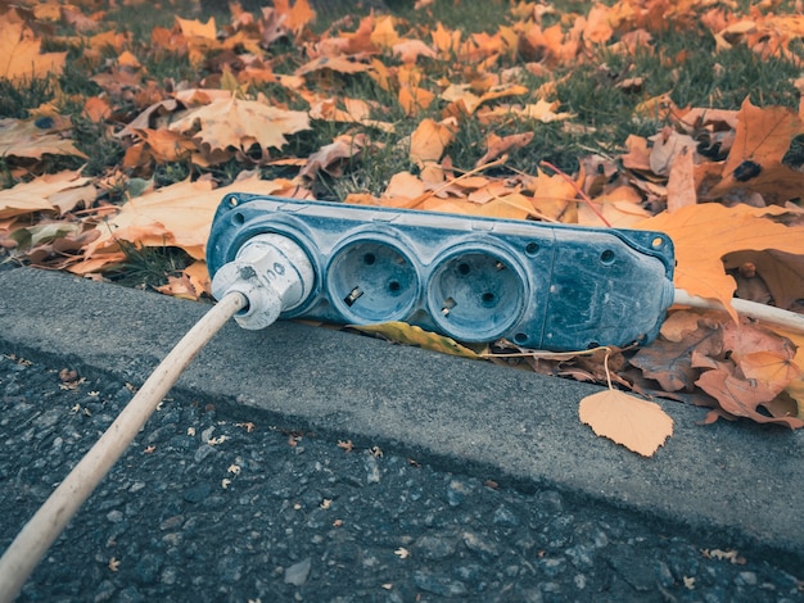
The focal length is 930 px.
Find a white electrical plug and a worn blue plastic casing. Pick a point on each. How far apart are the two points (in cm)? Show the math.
White electrical plug: at (266, 279), depth ≈ 40.4 cm
Worn blue plastic casing: at (465, 271), depth ≈ 43.1 cm
Difference across the image ≈ 8.9 cm
Depth difference = 43.1 - 40.4 = 2.7 cm
Distance = sqrt(difference across the image^2 + depth difference^2) = sqrt(8.9^2 + 2.7^2) = 9.3 cm
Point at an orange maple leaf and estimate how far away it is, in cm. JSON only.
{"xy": [242, 123], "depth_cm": 59.4}
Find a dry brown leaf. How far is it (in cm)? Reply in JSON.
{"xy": [170, 217], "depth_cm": 51.6}
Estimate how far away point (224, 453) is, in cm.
39.5
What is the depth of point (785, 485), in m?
0.37
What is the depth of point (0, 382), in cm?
43.4
